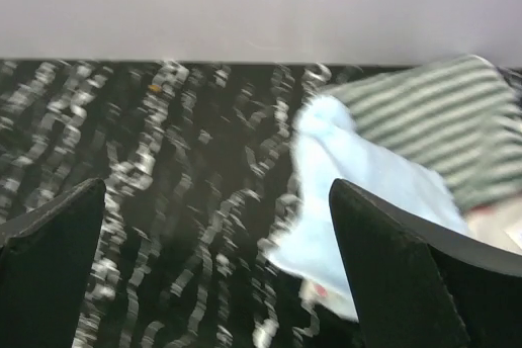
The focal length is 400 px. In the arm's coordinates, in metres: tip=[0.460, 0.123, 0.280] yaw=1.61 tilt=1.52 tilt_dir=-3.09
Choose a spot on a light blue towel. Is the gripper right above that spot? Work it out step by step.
Light blue towel: at (330, 153)
Where the gripper would land: (284, 334)
Error right in the picture: about 0.064 m
Error up in the picture: about 0.138 m
Picture right, in the arm's axes = (cos(yaw), sin(yaw)) = (cos(1.61), sin(1.61)) = (-0.039, 0.999)
Picture up, in the arm's axes = (-sin(yaw), cos(yaw)) = (-0.999, -0.039)
Move = error right * picture right + error up * picture up = 0.064 * (-0.039, 0.999) + 0.138 * (-0.999, -0.039) = (-0.140, 0.059) m
New position = tip + move = (0.460, 0.123) + (-0.140, 0.059) = (0.320, 0.182) m
Distance to move = sqrt((-0.140)^2 + 0.059^2) = 0.152 m
Lined up (within 0.02 m)? 0.152 >= 0.02, so no
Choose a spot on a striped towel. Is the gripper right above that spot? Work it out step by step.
Striped towel: at (449, 115)
Where the gripper would land: (284, 334)
Error right in the picture: about 0.192 m
Error up in the picture: about 0.186 m
Picture right, in the arm's axes = (cos(yaw), sin(yaw)) = (cos(1.61), sin(1.61)) = (-0.039, 0.999)
Picture up, in the arm's axes = (-sin(yaw), cos(yaw)) = (-0.999, -0.039)
Move = error right * picture right + error up * picture up = 0.192 * (-0.039, 0.999) + 0.186 * (-0.999, -0.039) = (-0.193, 0.185) m
New position = tip + move = (0.460, 0.123) + (-0.193, 0.185) = (0.267, 0.308) m
Distance to move = sqrt((-0.193)^2 + 0.185^2) = 0.267 m
Lined up (within 0.02 m)? 0.267 >= 0.02, so no
